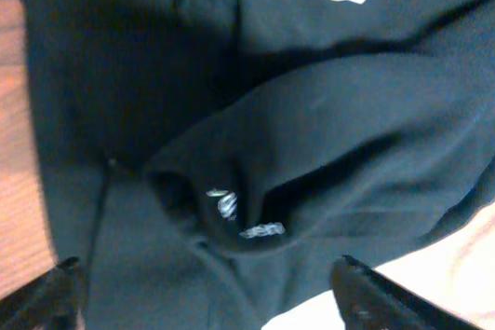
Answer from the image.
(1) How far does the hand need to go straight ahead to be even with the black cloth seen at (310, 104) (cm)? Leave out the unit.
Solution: 5.8
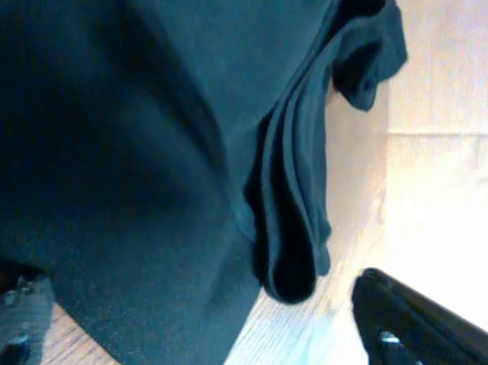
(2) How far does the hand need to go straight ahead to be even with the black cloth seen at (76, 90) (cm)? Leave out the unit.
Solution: 2.6
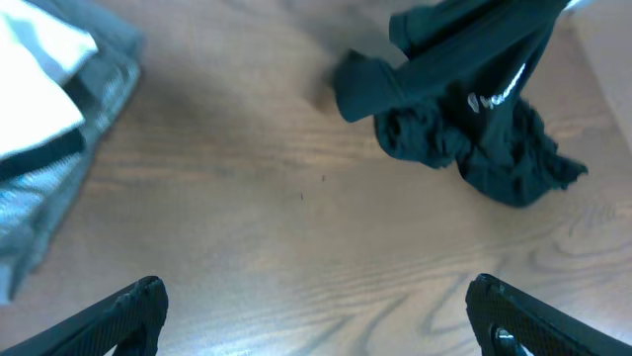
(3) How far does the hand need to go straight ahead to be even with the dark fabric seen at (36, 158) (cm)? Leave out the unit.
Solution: 13.2
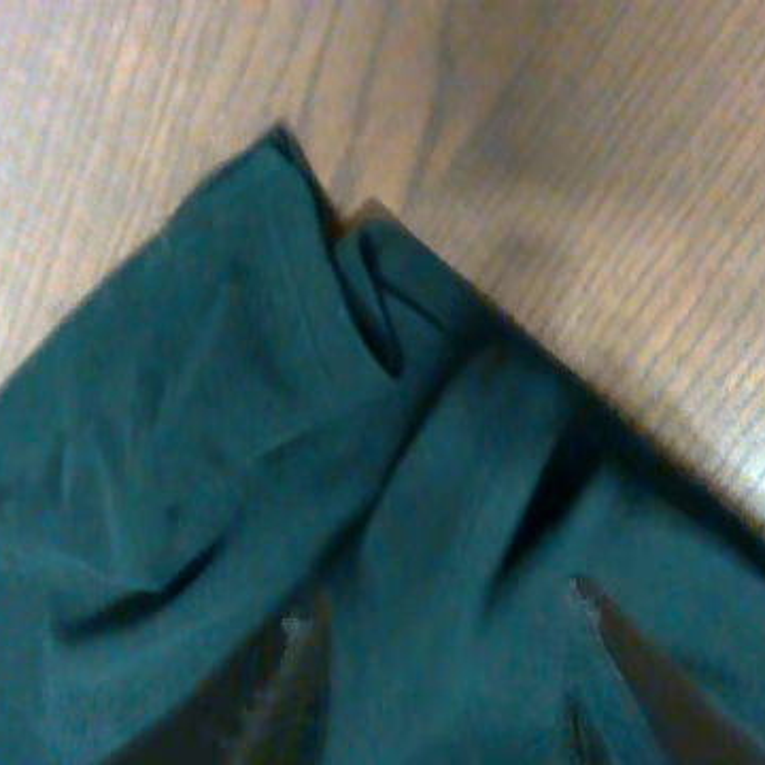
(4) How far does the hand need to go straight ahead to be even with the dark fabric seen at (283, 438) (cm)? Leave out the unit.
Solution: 12.5
